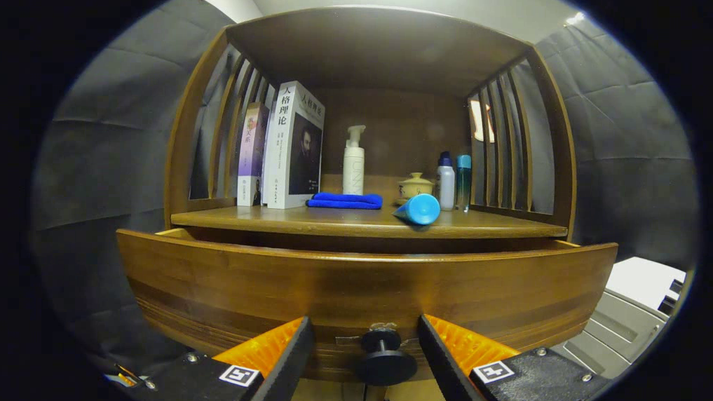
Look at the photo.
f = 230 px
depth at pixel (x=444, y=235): 21.9 cm
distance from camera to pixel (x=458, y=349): 8.5 cm
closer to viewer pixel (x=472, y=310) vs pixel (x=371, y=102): pixel (x=472, y=310)
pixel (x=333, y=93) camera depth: 57.7 cm
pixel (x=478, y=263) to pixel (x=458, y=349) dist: 6.6 cm
